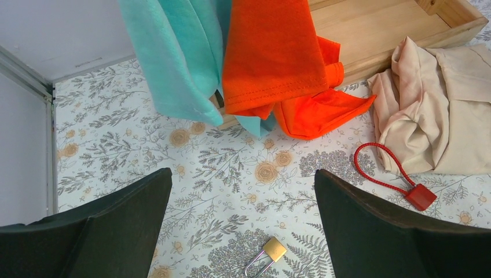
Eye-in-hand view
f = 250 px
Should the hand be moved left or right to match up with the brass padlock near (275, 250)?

right

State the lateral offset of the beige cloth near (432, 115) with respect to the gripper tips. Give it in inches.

right by 11.7

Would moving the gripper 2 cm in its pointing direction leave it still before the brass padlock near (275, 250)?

yes

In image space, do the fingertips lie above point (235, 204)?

yes

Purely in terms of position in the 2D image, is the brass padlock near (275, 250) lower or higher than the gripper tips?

lower

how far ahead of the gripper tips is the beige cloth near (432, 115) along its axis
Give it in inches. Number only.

7.9

